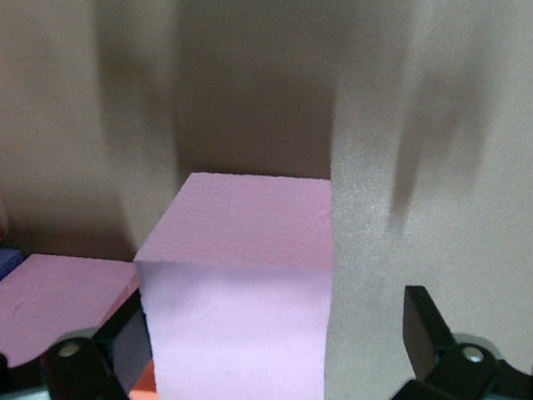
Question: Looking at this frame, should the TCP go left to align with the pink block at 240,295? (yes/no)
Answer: yes

